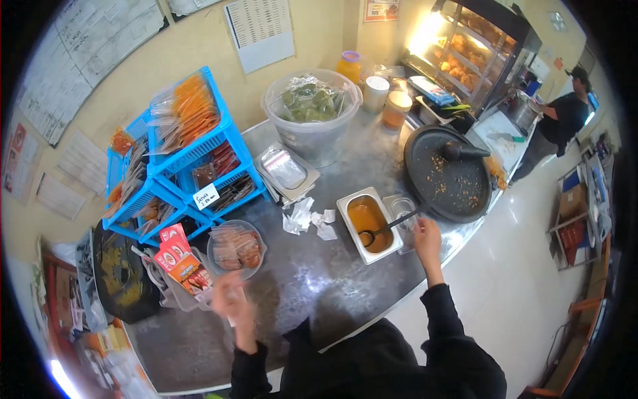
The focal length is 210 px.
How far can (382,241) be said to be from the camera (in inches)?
20.56

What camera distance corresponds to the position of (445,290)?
0.382 meters

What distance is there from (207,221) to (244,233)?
13.6 cm

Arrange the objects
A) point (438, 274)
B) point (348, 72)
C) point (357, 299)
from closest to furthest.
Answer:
1. point (438, 274)
2. point (357, 299)
3. point (348, 72)

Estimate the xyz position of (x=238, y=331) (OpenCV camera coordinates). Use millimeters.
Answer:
(-142, 252, 307)

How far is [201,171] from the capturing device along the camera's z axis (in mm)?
461

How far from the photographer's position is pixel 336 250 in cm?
56.6

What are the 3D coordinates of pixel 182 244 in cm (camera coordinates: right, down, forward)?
(-35.8, 12.6, 46.3)

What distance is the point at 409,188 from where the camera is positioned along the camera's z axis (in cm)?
62.6

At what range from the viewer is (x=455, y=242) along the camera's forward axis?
1.805 feet

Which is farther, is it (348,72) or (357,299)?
(348,72)

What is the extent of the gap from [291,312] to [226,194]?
38.1 cm

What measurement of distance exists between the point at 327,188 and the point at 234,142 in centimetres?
36.1

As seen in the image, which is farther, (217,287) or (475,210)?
(475,210)

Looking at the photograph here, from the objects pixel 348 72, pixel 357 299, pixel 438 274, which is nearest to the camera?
pixel 438 274

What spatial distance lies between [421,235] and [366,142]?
378 mm

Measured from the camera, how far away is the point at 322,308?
1.667ft

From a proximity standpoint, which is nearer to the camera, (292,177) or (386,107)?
(292,177)

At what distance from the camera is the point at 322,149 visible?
1.871 ft

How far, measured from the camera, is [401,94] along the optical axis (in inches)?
24.65

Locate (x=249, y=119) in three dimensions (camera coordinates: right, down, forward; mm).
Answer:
(-289, -348, 836)

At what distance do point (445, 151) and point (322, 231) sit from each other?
0.527 m

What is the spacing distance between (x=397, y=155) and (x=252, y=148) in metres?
0.535
